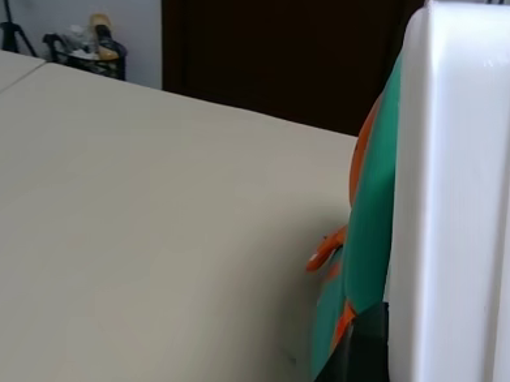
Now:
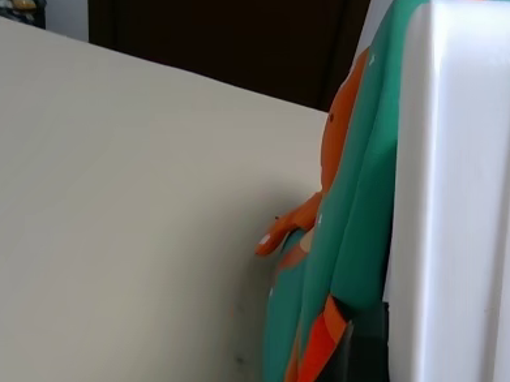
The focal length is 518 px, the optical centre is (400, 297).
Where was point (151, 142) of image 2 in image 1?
[216, 174]
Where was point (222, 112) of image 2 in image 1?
[277, 144]
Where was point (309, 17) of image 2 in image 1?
[358, 51]
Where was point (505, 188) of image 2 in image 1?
moved
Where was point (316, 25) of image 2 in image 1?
[364, 57]
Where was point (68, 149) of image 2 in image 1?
[148, 182]
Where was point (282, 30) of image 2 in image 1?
[333, 64]
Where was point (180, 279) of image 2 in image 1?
[241, 291]
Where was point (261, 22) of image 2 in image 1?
[313, 58]
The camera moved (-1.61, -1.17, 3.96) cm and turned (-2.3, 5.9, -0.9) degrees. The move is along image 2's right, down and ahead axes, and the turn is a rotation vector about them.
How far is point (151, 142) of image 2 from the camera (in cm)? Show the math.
Match in image 1: (216, 174)
Lens distortion: small
With the camera's turn undone = (216, 174) rotated by (2.3, -5.9, 0.9) degrees = (153, 142)
Shift in x = 153 − 151 = 2 px, too small to triangulate
Estimated depth ≈ 51.8 cm
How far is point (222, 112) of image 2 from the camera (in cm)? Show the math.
Match in image 1: (277, 144)
Lens distortion: small
With the camera's turn undone = (277, 144) rotated by (2.3, -5.9, 0.9) degrees = (220, 114)
Shift in x = 220 − 222 = -2 px, too small to triangulate
Estimated depth ≈ 60.6 cm
